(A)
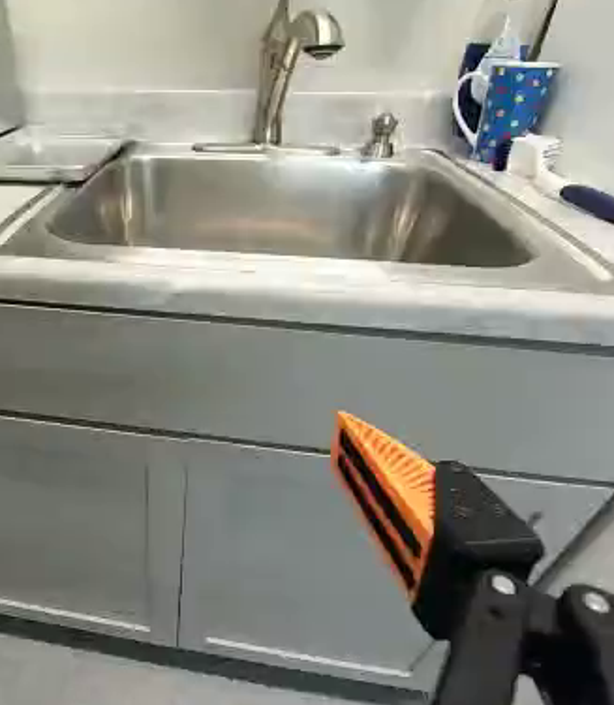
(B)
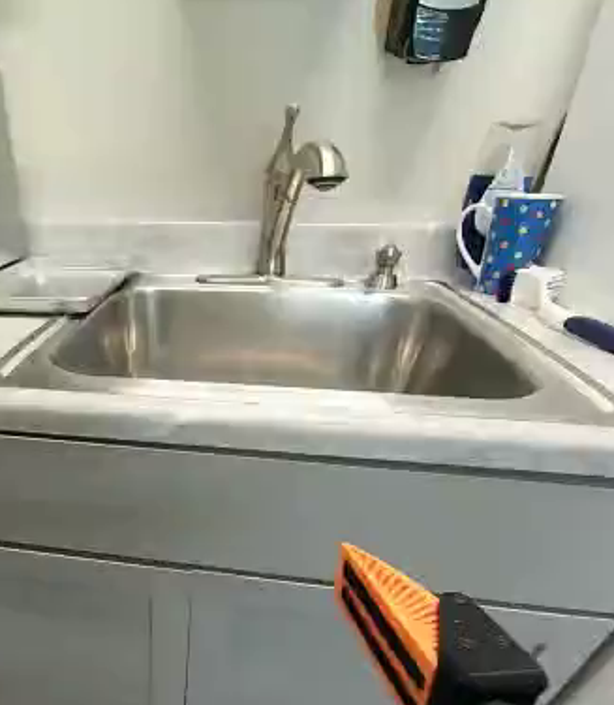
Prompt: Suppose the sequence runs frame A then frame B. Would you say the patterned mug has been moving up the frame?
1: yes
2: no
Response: 2

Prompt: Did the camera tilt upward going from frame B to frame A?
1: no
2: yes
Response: 1

